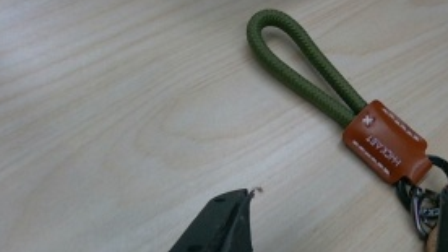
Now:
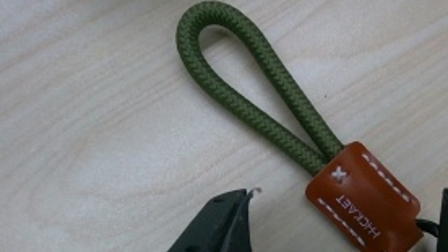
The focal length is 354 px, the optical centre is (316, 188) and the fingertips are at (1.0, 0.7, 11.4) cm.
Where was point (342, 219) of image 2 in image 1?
[371, 155]
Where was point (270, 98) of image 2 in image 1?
[312, 75]
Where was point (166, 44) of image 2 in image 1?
[235, 39]
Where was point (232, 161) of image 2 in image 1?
[286, 117]
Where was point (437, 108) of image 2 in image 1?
[428, 89]
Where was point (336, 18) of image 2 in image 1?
[352, 30]
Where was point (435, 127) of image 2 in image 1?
[428, 101]
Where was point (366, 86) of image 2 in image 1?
[376, 73]
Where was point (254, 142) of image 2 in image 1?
[301, 105]
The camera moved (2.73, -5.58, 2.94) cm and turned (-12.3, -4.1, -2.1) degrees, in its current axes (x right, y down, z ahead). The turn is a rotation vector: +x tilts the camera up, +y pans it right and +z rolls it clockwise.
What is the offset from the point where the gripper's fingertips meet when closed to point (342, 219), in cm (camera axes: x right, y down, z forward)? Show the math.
Same point in image 1: (371, 155)
Lens distortion: small
With the camera's turn undone = (371, 155) rotated by (12.3, 4.1, 2.1) degrees = (403, 77)
Parallax in y = 77 − 219 = -142 px
Pixels from centre = 77 − 188 = -111 px
Depth = (focal length × move down − pixels from centre × move ahead) ÷ parallax = (354 × (-5.58) − (-111) × 2.94) ÷ (-142) = (-1975.32 − (-326.34)) ÷ (-142) = -1648.98 ÷ (-142) = 11.6 cm
Right of the camera = (x − centre x) × depth ÷ focal length = (342 − 316) × 11.6 ÷ 354 = 0.9 cm
Down from the camera = (y − centre y) × depth ÷ focal length = (219 − 188) × 11.6 ÷ 354 = 1.0 cm
From the fingertips = (right, down, depth) − fingertips = (0.9, 1.0, 11.6) − (1.0, 0.7, 11.4) = (-0.1, 0.3, 0.2) cm
Is that point where the fingertips would close? yes
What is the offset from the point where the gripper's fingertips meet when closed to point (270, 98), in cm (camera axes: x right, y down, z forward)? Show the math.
Same point in image 1: (312, 75)
Lens distortion: small
With the camera's turn undone = (312, 75) rotated by (12.3, 4.1, 2.1) degrees = (344, -16)
Parallax in y = -16 − 98 = -114 px
Pixels from centre = -16 − 188 = -204 px
Depth = (focal length × move down − pixels from centre × move ahead) ÷ parallax = (354 × (-5.58) − (-204) × 2.94) ÷ (-114) = (-1975.32 − (-599.76)) ÷ (-114) = -1375.56 ÷ (-114) = 12.1 cm
Right of the camera = (x − centre x) × depth ÷ focal length = (270 − 316) × 12.1 ÷ 354 = -1.6 cm
Down from the camera = (y − centre y) × depth ÷ focal length = (98 − 188) × 12.1 ÷ 354 = -3.1 cm
From the fingertips = (right, down, depth) − fingertips = (-1.6, -3.1, 12.1) − (1.0, 0.7, 11.4) = (-2.6, -3.8, 0.7) cm
Is that point where the fingertips would close? no
